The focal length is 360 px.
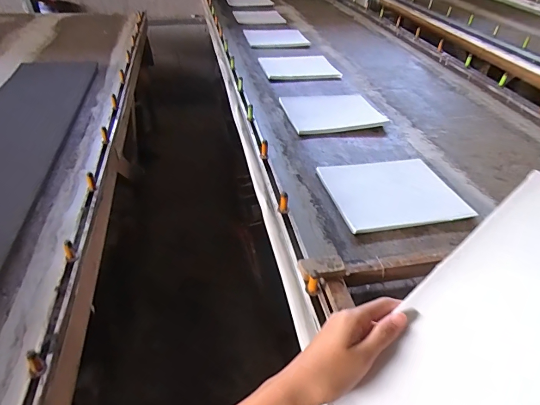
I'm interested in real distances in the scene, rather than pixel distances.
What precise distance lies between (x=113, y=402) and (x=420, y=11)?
240.9 cm

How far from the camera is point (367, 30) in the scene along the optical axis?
5.900ft

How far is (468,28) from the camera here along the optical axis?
1.801 m

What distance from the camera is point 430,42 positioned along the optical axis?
161.0 centimetres

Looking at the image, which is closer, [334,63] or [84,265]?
[84,265]

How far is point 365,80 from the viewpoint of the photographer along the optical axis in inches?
51.64

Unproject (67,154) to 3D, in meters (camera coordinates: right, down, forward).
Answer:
(-0.551, -0.130, 0.975)

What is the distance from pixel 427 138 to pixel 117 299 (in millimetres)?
1271

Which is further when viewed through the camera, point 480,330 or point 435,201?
point 435,201

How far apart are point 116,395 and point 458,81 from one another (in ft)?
5.161

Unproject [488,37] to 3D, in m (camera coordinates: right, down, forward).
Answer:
(1.022, -0.771, 1.674)

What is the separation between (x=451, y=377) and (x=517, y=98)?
4.003 ft

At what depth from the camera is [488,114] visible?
113.6 centimetres

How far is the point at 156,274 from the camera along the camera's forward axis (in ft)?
5.036

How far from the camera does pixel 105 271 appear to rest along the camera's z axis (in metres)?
1.371

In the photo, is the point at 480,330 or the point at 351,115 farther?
the point at 351,115

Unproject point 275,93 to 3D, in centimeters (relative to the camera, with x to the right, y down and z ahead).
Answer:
(1.9, -36.1, 118.5)

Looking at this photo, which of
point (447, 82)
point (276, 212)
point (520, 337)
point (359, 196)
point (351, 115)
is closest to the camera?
point (520, 337)

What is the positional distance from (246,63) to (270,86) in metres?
0.228

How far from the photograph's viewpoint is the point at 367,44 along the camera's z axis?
1.668m

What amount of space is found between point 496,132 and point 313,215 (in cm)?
68.8

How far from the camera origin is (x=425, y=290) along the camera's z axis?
314mm

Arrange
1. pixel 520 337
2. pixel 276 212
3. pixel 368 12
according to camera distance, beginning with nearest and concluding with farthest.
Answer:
pixel 520 337 < pixel 276 212 < pixel 368 12
